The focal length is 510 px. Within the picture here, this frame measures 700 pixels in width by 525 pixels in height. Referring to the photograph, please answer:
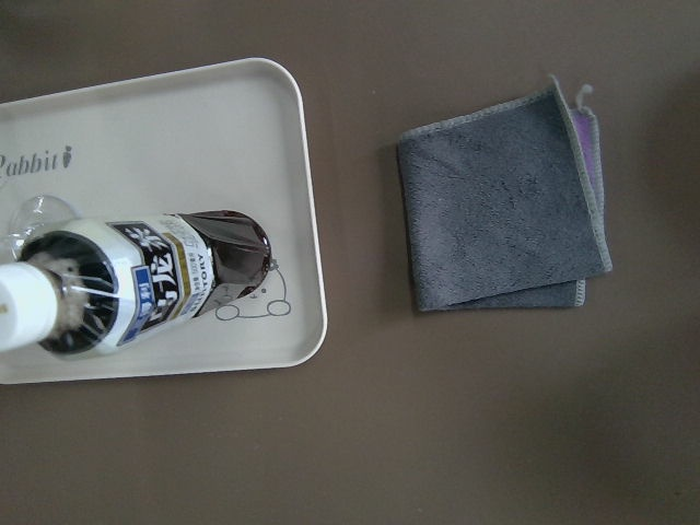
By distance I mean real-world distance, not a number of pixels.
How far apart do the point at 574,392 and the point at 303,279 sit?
20.6 cm

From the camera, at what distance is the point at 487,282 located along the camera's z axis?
33.9cm

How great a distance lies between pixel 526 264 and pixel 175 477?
319mm

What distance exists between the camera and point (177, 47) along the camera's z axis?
372 mm

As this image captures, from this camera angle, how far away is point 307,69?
1.174 ft

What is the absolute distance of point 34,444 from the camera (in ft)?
1.41

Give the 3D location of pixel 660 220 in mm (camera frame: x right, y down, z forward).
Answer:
(202, -26, 330)

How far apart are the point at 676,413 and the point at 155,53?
1.468 ft

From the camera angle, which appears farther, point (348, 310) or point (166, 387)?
point (166, 387)

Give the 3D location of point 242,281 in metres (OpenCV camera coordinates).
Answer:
(-0.070, 0.013, 0.326)

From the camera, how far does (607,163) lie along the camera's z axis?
0.33 meters

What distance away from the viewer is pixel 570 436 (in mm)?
353

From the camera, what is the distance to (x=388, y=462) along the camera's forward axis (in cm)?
37.7

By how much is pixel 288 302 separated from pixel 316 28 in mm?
196

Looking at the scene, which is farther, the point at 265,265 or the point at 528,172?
the point at 265,265

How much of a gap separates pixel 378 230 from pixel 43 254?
21.5 cm

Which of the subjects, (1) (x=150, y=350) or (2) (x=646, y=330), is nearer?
(2) (x=646, y=330)

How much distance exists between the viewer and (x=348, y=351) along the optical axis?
14.72 inches

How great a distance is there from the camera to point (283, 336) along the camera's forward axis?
37.9 centimetres

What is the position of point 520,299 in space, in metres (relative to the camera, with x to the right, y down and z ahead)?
(0.115, 0.026, 0.344)

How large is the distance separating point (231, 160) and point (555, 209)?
0.751 feet
